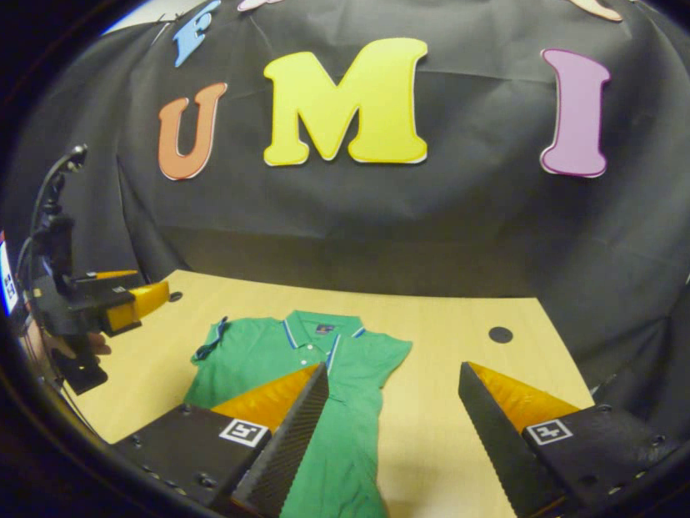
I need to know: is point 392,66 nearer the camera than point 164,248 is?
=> Yes.
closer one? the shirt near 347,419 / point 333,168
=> shirt near 347,419
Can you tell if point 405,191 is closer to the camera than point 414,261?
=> Yes.
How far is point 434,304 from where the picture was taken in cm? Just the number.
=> 59.5
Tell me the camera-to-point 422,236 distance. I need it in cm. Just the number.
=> 51.4
